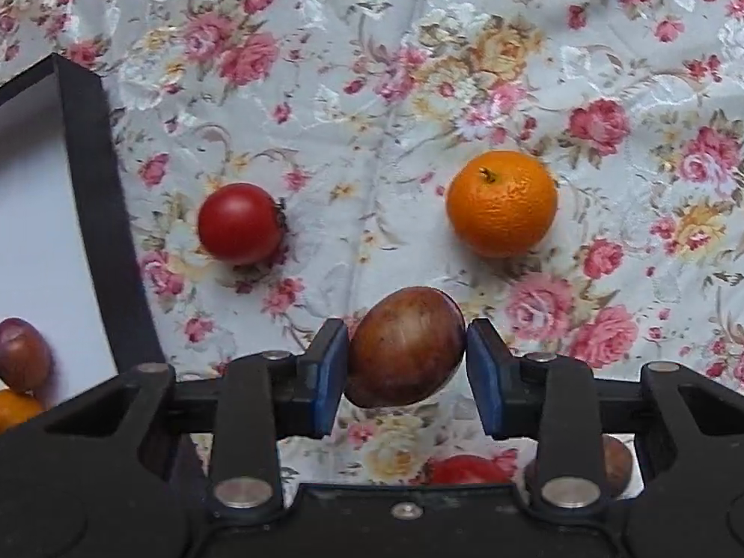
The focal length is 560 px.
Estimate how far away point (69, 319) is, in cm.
23.7
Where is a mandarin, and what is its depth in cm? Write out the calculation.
Location: (502, 204)
Edge pixels: (464, 243), (541, 162)
Span in the image = √((541 - 464)² + (243 - 162)²) = 112 px
Real span ≈ 4.0 cm
Distance from the camera = focal length × real span / span in the image = 560 × 4.0 / 112 = 20.0 cm
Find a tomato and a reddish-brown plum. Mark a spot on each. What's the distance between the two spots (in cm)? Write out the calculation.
Tomato: pixel (240, 223), depth ≈ 20.9 cm
Reddish-brown plum: pixel (407, 349), depth ≈ 12.4 cm
Gap in the image plane ≈ 6.9 cm
Depth gap = 20.9 - 12.4 = 8.5 cm
Distance = √(gap in the image plane² + depth gap²) = √(6.9² + 8.5²) = 10.9 cm
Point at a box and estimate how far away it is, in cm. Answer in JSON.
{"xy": [96, 184], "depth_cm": 22.0}
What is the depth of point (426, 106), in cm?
23.1
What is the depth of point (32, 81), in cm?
22.0
